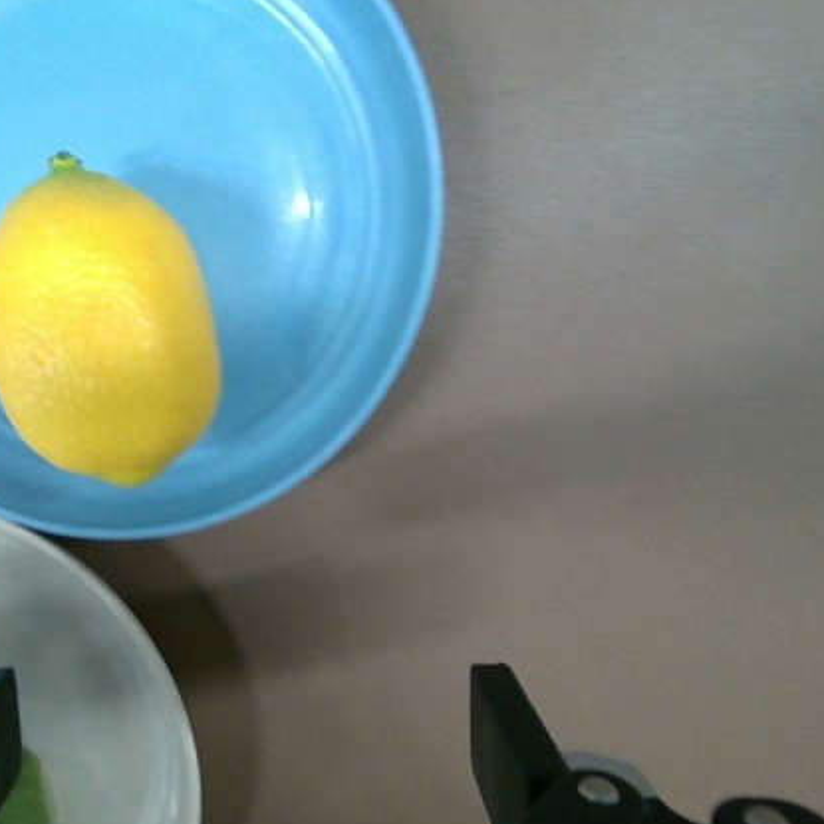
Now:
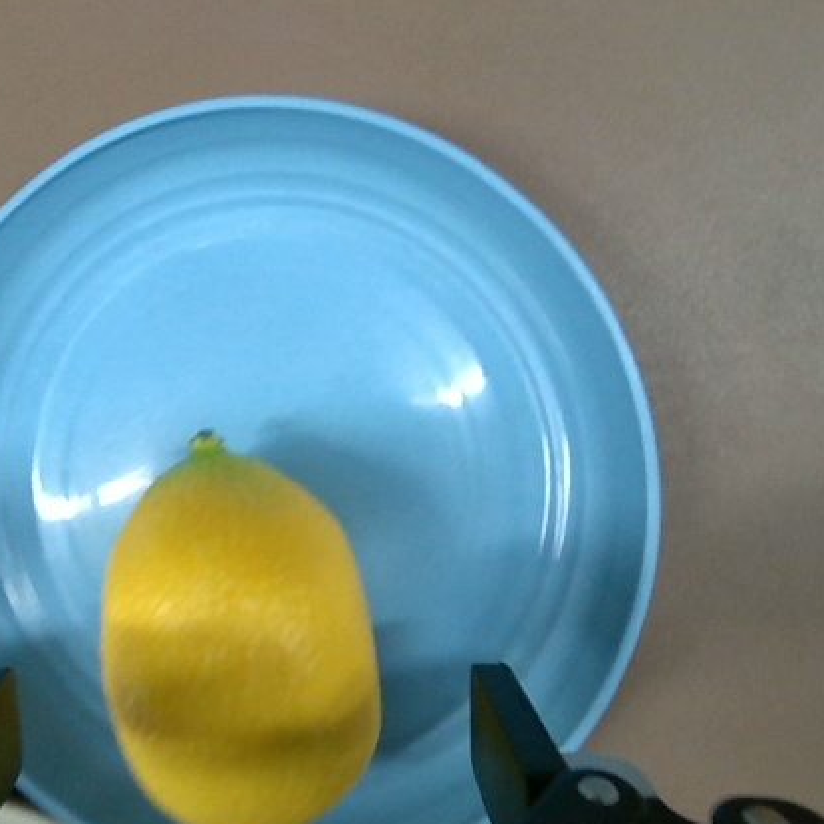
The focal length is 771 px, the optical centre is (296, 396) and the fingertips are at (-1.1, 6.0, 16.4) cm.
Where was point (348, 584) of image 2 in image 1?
[188, 269]
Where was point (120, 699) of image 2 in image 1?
out of view
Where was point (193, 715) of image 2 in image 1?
[60, 369]
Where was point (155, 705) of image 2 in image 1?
[27, 363]
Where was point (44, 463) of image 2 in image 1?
out of view
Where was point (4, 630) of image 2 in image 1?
out of view
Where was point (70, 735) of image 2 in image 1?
out of view
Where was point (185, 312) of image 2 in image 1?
[44, 55]
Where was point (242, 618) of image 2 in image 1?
[94, 282]
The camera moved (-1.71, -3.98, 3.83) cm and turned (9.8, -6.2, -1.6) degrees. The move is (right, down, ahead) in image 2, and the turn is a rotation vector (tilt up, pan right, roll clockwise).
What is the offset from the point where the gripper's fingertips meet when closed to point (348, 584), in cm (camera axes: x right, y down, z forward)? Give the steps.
Same point in image 1: (188, 269)
Lens distortion: small
With the camera's turn undone = (188, 269) rotated by (-9.8, 6.2, 1.6) degrees = (275, 401)
Shift in y = 401 - 584 = -183 px
Pixels from centre = 401 - 396 = 5 px
Depth = (focal length * move down - pixels from centre * move ahead) / shift = (771 * (-3.98) - 5 * 3.83) / (-183) = (-3068.58 - 19.15) / (-183) = -3087.73 / (-183) = 16.9 cm
Right of the camera = (x - centre x) * depth / focal length = (348 - 296) * 16.9 / 771 = 1.1 cm
Down from the camera = (y - centre y) * depth / focal length = (584 - 396) * 16.9 / 771 = 4.1 cm
Offset = (right, down, depth) - fingertips = (1.1, 4.1, 16.9) - (-1.1, 6.0, 16.4) = (2.2, -1.9, 0.5) cm
Would the fingertips close on that exact spot? maybe
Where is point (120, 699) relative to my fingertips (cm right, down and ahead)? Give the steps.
Same point in image 1: out of view, so can't triangulate
Depth by eye: about 16.1 cm
Right of the camera = (x - centre x) * depth / focal length = (120 - 296) * 16.1 / 771 = -3.7 cm
Down from the camera = (y - centre y) * depth / focal length = (699 - 396) * 16.1 / 771 = 6.3 cm
Offset = (right, down, depth) - fingertips = (-3.7, 6.3, 16.1) - (-1.1, 6.0, 16.4) = (-2.6, 0.3, -0.3) cm
Would the fingertips close on that exact spot? maybe
